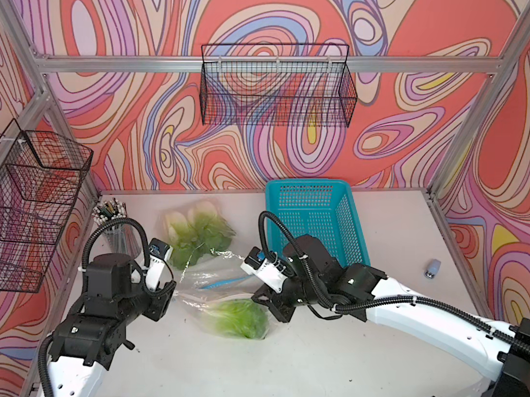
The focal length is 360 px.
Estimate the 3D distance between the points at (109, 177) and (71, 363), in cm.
86.4
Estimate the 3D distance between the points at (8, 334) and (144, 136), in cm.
64.1
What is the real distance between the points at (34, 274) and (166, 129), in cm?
59.2
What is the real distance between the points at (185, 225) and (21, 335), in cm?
48.7
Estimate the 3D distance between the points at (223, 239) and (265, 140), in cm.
34.3
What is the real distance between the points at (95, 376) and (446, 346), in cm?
44.5
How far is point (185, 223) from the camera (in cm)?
103.0
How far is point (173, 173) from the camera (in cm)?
120.7
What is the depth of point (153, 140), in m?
1.114
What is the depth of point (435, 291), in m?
0.994
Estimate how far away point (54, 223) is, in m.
0.726
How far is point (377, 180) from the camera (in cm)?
124.5
